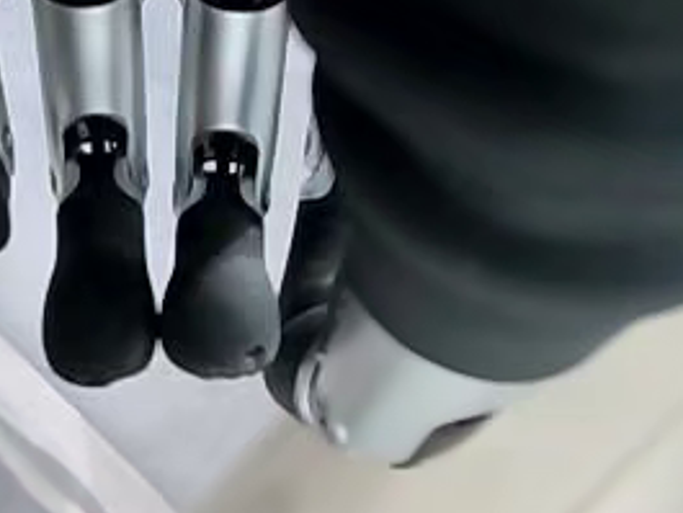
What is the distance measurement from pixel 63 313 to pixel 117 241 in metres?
0.015

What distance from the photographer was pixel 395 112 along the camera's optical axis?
2.45 inches

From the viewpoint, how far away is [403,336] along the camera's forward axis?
0.269ft

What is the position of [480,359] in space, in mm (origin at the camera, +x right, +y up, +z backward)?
(13, -10, -80)

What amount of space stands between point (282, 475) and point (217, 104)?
0.077 meters

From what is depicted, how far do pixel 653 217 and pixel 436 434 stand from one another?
0.046m

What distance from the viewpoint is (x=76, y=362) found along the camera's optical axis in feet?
0.367

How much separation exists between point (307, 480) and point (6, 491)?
0.063 m

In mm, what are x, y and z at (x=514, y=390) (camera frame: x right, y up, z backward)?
(17, -14, -87)

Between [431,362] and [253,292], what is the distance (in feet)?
0.139

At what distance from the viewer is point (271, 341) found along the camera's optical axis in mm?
117

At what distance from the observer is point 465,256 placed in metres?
0.068

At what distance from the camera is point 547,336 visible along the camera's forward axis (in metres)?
0.074

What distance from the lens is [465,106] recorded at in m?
0.059

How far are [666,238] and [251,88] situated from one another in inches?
3.22

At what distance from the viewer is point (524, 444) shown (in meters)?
0.137

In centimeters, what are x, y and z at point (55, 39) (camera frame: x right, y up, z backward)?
(-4.7, 3.6, -12.7)

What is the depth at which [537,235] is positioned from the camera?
65 mm
